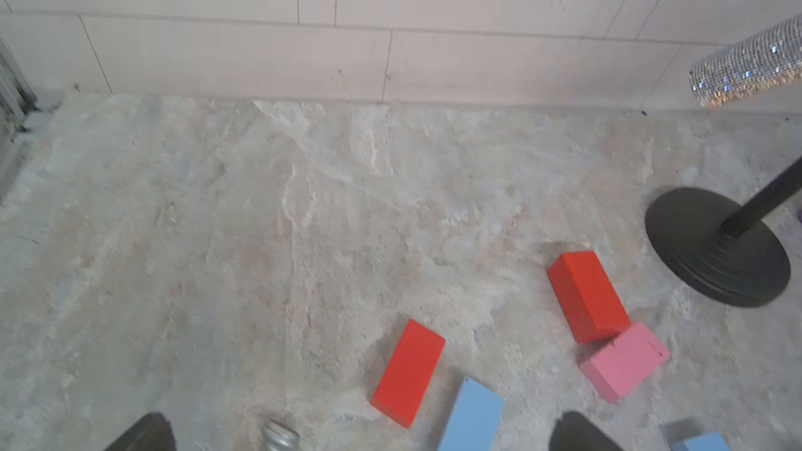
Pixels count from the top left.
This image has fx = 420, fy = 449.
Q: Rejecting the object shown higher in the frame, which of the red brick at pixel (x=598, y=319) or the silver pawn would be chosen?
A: The silver pawn.
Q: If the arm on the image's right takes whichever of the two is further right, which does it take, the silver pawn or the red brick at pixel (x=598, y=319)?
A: The red brick.
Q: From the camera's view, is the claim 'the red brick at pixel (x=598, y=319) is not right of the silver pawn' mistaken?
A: Yes.
